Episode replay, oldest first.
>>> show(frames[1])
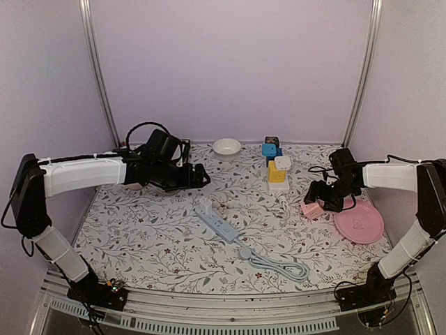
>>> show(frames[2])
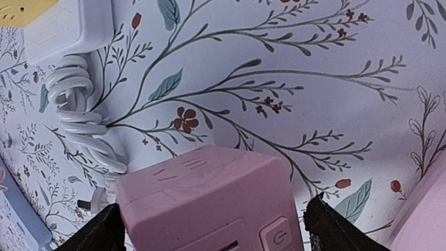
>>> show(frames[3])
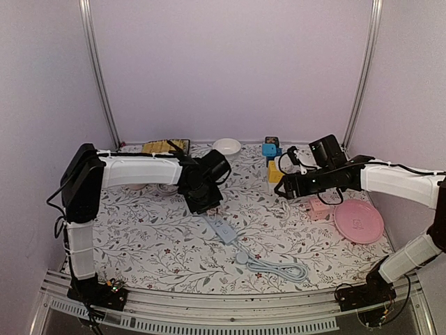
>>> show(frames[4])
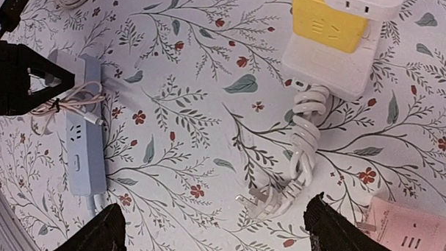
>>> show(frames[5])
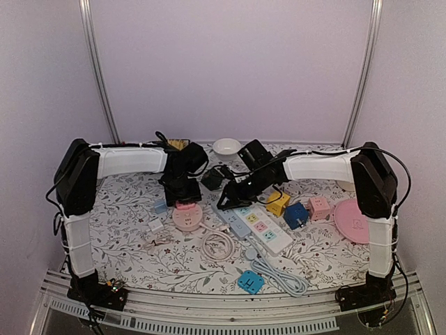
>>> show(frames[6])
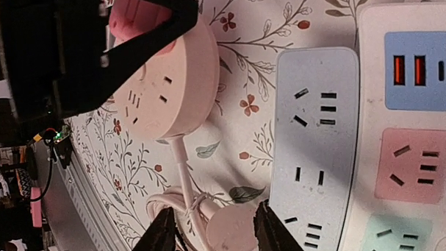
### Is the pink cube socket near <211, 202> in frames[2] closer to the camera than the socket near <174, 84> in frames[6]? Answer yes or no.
yes

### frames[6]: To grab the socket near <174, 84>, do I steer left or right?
left

